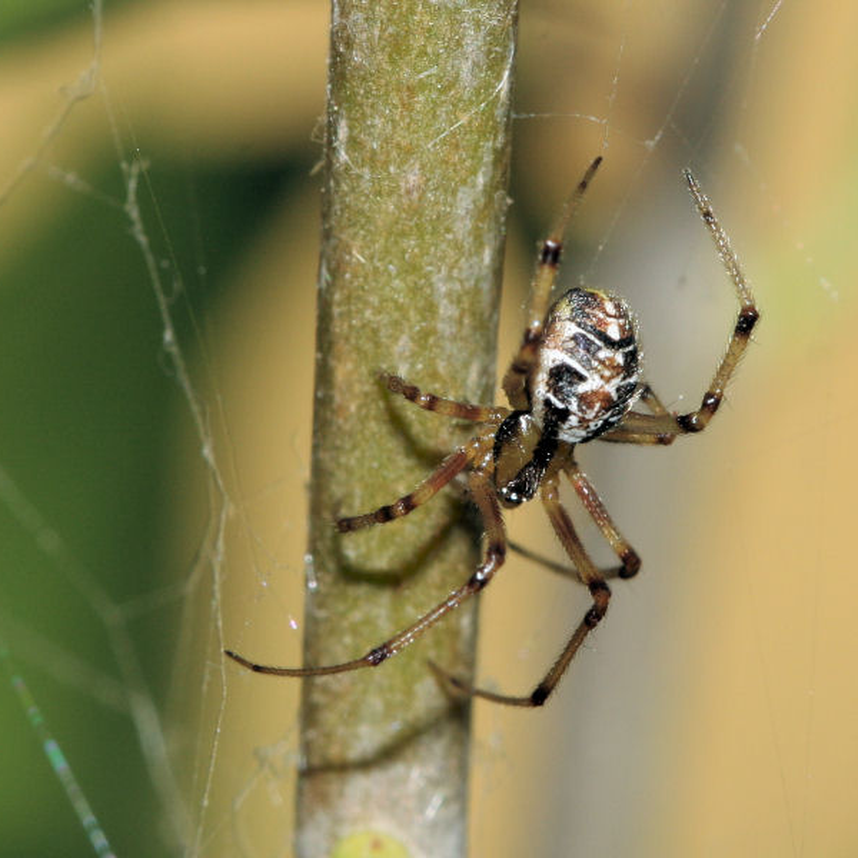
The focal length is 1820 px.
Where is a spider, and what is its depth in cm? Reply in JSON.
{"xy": [546, 432], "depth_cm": 3.5}
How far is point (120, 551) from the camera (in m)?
0.03
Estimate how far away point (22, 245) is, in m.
0.03
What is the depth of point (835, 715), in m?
0.04
